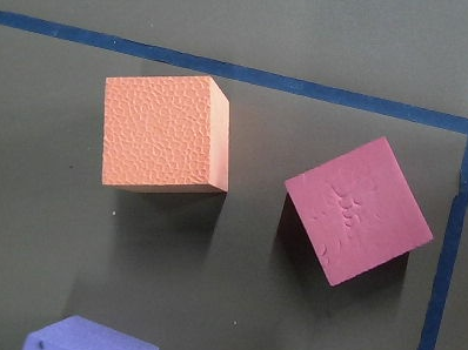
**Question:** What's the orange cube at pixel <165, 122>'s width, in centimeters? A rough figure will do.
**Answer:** 7

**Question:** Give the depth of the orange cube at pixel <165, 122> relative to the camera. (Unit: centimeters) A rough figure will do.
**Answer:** 30

